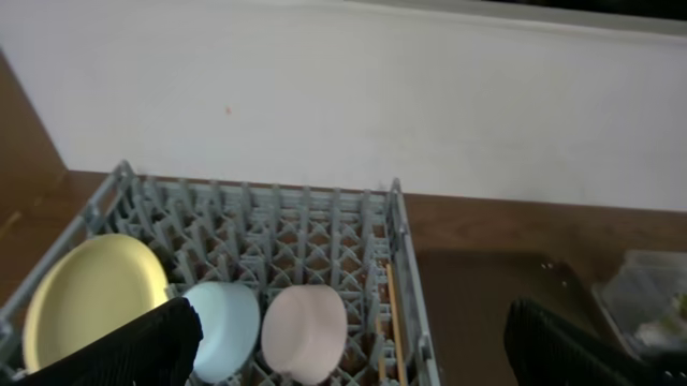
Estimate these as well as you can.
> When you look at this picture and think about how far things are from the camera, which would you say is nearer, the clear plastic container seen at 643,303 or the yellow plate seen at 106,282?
The yellow plate.
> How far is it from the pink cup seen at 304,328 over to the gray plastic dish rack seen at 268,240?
22.6 cm.
